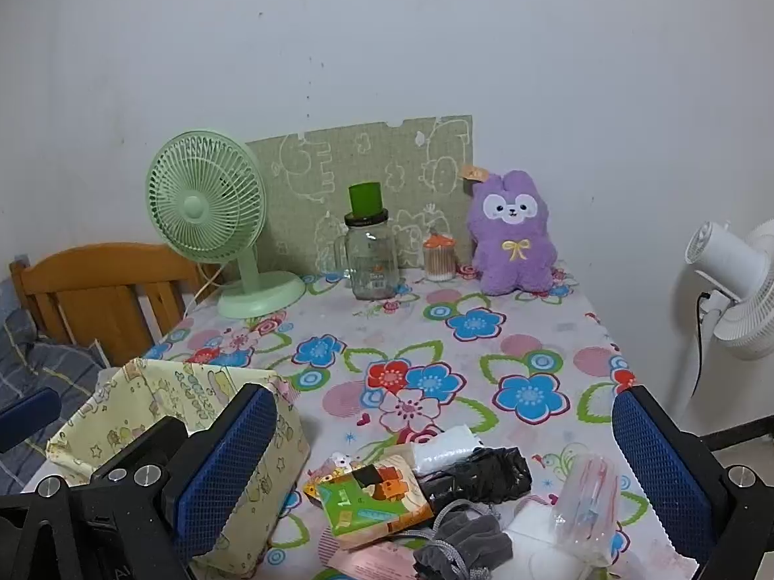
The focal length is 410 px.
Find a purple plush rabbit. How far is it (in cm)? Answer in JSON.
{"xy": [506, 215], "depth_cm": 65.9}
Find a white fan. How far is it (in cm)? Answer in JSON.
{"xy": [763, 277], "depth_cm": 57.6}
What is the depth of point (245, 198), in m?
0.547
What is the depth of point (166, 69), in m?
0.645
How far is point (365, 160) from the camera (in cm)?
73.3
